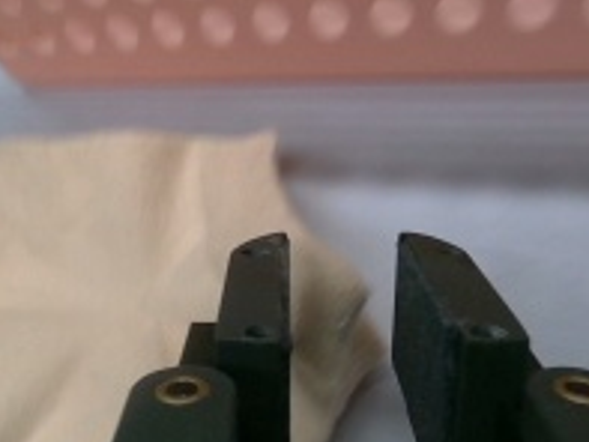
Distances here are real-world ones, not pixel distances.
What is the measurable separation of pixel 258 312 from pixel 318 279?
38mm

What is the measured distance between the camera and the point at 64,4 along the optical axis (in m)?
0.17

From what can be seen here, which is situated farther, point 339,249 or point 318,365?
point 339,249

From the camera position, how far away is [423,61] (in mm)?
158

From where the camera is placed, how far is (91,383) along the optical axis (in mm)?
124

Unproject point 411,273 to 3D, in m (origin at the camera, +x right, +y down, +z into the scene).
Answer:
(0.016, 0.007, 0.092)

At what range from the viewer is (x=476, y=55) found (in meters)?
0.15

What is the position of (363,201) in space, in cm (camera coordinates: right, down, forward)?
(1.6, -0.4, 15.1)

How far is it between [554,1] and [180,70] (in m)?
0.10

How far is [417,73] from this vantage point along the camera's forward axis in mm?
163

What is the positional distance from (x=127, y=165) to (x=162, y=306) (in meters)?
0.04

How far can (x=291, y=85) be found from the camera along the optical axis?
7.11 inches

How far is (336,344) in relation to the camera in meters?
0.11

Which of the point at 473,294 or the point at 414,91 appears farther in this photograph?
the point at 414,91

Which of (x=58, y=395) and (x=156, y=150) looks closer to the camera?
(x=58, y=395)

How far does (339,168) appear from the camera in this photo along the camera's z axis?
0.521ft

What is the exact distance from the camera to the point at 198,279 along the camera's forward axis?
0.418ft

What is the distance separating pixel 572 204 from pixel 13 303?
0.12m

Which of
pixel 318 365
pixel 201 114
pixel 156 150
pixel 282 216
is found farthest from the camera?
pixel 201 114

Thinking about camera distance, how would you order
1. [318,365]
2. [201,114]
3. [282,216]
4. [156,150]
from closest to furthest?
[318,365], [282,216], [156,150], [201,114]

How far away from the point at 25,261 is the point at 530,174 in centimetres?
11.7

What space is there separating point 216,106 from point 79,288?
0.07 meters

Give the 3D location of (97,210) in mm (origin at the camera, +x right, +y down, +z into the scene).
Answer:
(-46, -2, 151)
